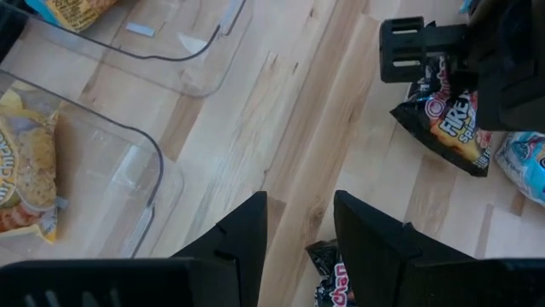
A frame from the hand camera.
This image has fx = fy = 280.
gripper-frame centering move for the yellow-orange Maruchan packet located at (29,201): 9.1 inches to the left, 2.6 inches down.
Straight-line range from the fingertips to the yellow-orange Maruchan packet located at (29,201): 10.6 inches.
